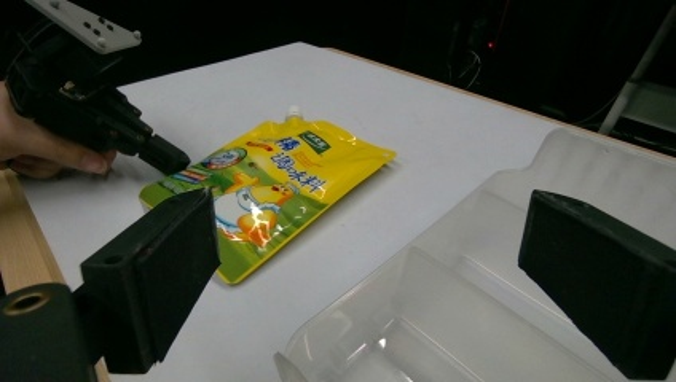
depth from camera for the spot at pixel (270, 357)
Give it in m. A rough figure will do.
Somewhere near 0.20 m.
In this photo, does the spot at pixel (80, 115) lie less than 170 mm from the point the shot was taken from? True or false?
False
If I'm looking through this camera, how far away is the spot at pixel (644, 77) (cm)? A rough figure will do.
That's 126 cm.
